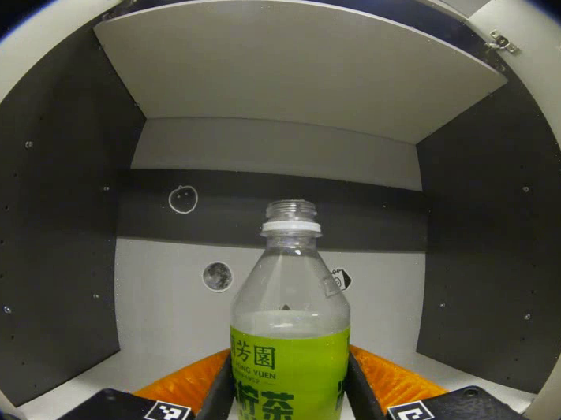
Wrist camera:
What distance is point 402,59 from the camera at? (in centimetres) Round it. approx. 22 cm
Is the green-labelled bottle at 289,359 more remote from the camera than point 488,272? nope
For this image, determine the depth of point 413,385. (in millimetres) approx. 76 mm
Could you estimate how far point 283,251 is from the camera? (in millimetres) approx. 126 mm
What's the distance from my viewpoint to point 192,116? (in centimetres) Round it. approx. 36 cm
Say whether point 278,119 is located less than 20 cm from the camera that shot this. nope
